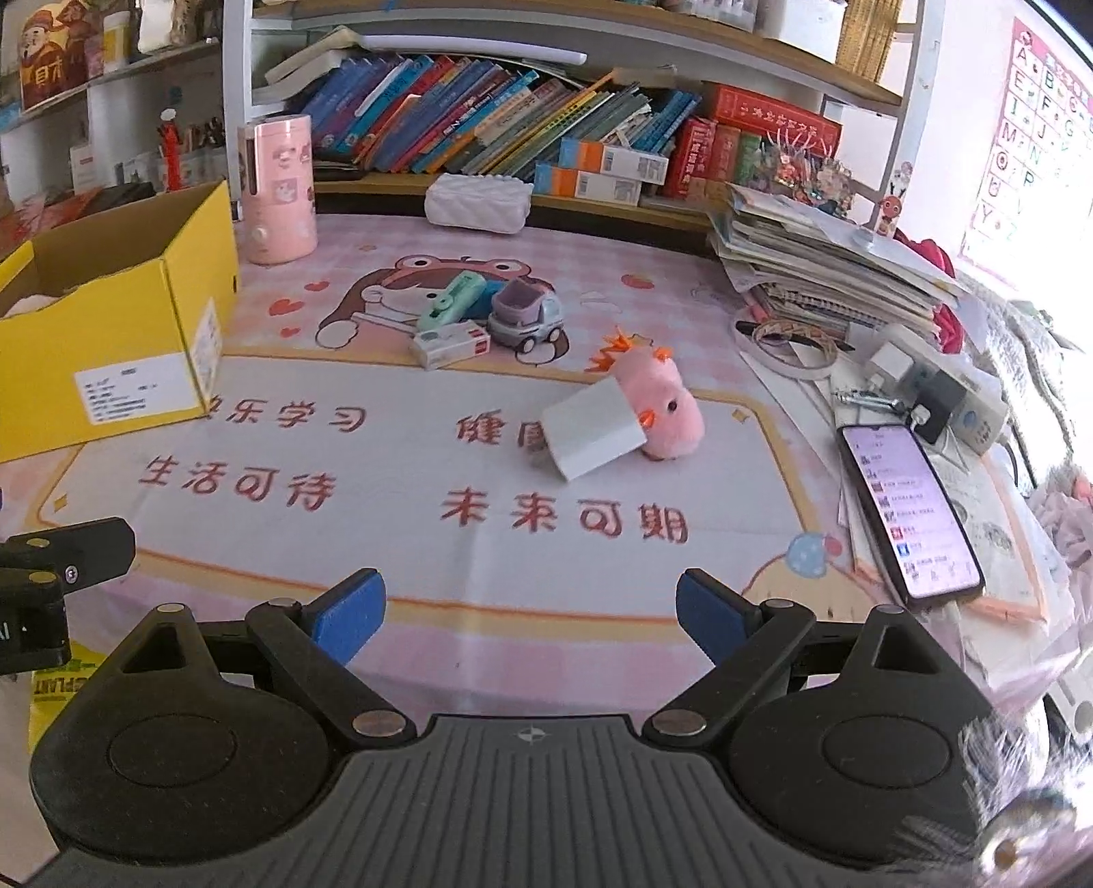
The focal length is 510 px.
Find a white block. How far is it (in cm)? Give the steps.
Location: (589, 429)
Endpoints: (549, 449), (631, 407)
Size in the image = sqrt((631 - 549)^2 + (449 - 407)^2) = 92 px
Actual size ≈ 5.0 cm
Distance = focal length * actual size / size in the image = 510 * 5.0 / 92 = 27.7 cm
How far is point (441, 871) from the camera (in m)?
0.034
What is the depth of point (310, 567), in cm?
22.8
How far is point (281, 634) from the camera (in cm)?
7.6
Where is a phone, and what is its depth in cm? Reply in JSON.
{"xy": [928, 556], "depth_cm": 24.7}
